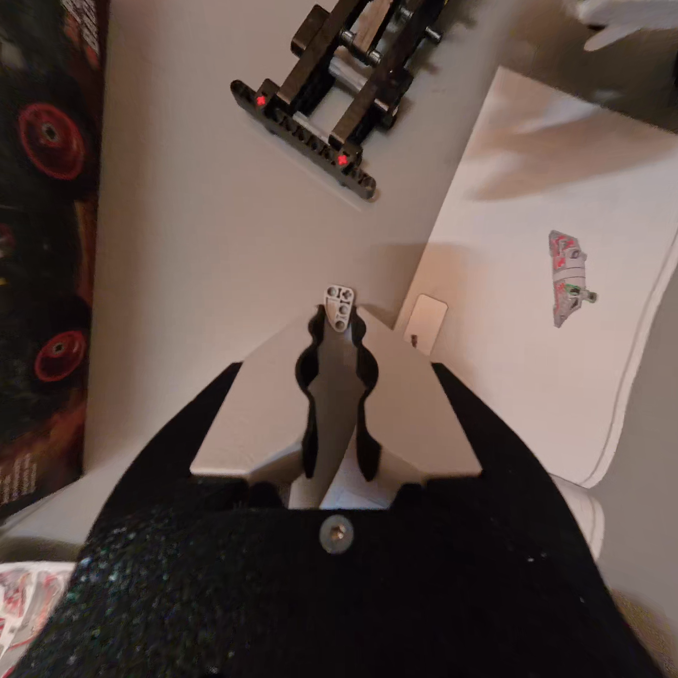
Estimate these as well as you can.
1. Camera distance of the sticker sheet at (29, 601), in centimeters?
about 14.8 cm
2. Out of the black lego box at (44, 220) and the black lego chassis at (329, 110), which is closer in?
the black lego box
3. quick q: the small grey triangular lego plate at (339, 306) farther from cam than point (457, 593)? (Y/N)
Y
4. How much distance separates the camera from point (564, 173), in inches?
about 6.1 in
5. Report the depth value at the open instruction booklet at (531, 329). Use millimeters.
about 153 mm
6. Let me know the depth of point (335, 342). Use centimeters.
about 15.4 cm
